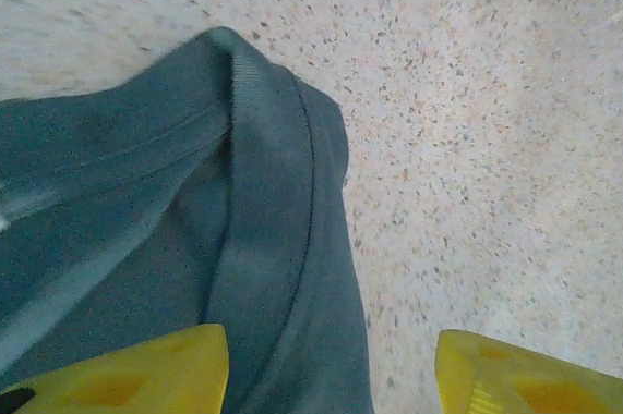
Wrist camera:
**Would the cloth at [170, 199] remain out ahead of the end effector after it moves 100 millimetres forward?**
nope

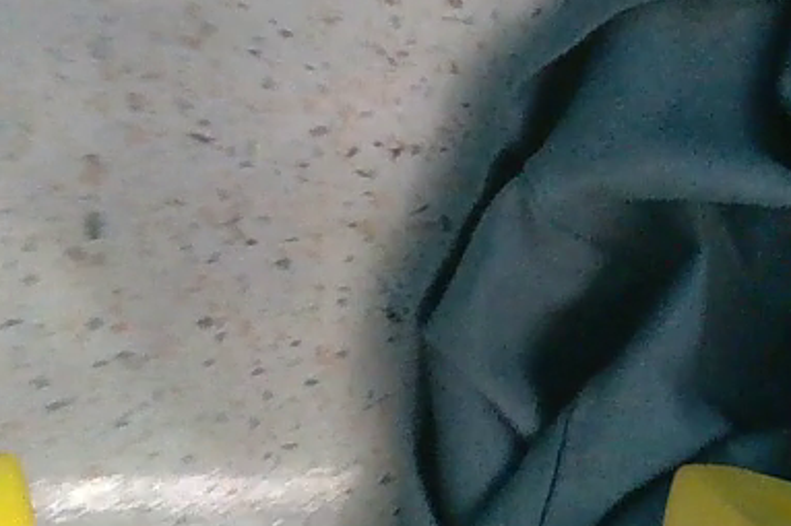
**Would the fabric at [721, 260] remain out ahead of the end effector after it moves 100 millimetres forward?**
nope

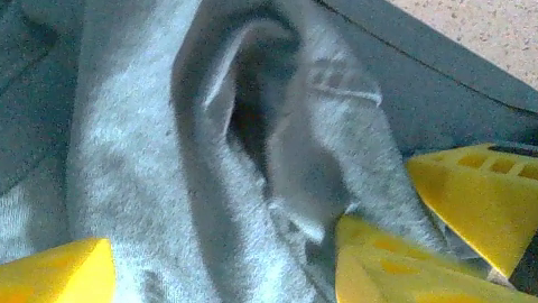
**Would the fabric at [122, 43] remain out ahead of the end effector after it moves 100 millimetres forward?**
nope

